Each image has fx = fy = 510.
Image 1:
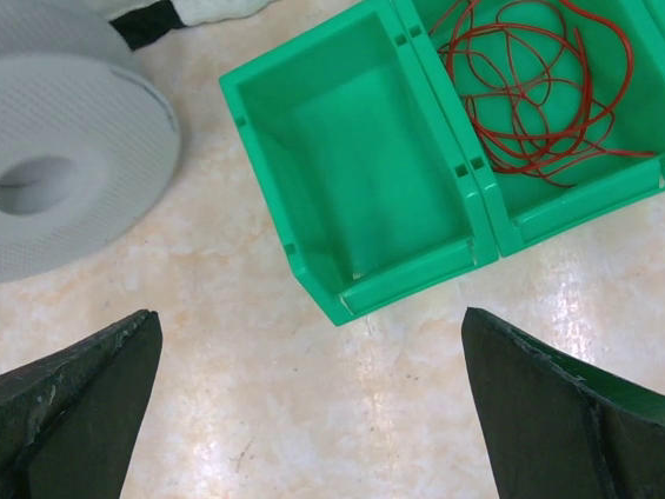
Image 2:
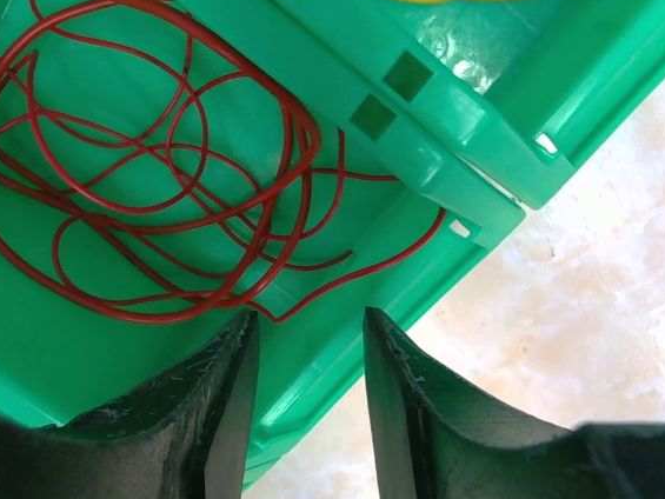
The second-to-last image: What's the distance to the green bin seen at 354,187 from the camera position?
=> It's 38.7 cm away.
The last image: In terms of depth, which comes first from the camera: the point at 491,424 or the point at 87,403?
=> The point at 491,424.
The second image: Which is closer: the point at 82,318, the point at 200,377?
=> That's the point at 200,377.
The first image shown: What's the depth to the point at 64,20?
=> 30.6 cm or so.
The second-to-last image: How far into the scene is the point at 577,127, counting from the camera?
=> Maybe 34.0 cm.
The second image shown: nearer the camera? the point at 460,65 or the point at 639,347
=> The point at 460,65 is closer.
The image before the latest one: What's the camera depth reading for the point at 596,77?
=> The camera is 34.8 cm from the point at 596,77.
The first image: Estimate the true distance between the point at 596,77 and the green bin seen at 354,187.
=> It comes to 18.2 cm.
